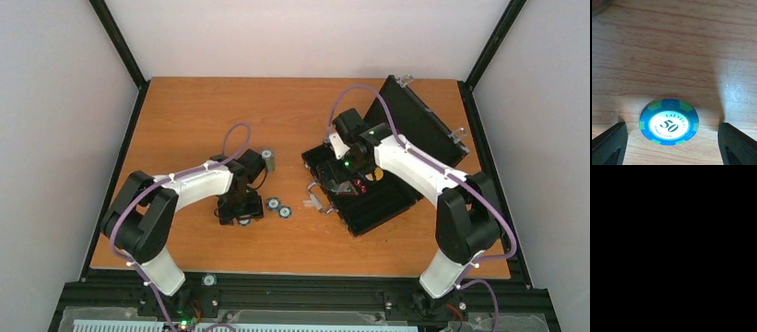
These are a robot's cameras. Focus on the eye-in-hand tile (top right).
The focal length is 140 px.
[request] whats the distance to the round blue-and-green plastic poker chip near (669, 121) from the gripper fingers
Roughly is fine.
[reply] 1 centimeter.
